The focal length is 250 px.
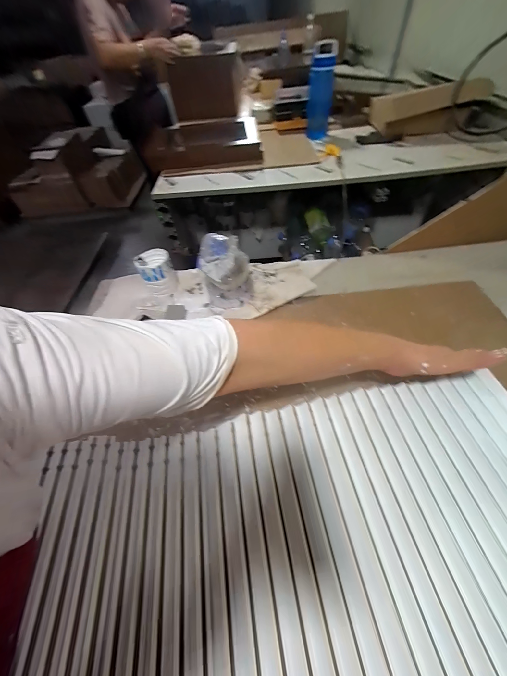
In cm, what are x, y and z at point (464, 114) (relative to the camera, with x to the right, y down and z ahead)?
(84.8, -89.4, 101.2)

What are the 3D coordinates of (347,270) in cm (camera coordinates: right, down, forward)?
(21.8, -15.6, 58.6)

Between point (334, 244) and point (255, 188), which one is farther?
point (334, 244)

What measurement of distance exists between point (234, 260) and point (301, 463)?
35.2 cm

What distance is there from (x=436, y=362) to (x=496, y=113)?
1397mm

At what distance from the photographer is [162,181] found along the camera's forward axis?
44.85 inches

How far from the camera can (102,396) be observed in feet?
0.551

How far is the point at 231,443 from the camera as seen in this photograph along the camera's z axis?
13.13 inches

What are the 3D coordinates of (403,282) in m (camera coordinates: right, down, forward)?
(0.335, -0.124, 0.563)

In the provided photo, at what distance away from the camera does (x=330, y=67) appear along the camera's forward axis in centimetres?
102.4

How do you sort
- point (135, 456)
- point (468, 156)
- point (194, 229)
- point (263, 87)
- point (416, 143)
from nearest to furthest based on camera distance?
point (135, 456) → point (468, 156) → point (416, 143) → point (194, 229) → point (263, 87)

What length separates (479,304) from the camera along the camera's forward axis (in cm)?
47.3

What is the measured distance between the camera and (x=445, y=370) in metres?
0.307

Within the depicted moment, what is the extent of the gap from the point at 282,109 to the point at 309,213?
0.598m

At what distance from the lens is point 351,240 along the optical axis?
119.6 centimetres

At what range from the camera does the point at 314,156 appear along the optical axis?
1128 mm

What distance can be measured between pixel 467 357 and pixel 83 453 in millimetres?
498

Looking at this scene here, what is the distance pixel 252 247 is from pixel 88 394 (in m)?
1.557

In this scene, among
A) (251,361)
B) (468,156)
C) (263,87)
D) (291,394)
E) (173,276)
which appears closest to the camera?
(251,361)

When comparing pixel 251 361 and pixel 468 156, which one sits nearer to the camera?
pixel 251 361

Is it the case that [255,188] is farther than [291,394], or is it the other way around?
[255,188]

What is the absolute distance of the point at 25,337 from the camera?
0.146 m

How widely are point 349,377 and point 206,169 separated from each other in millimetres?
1143
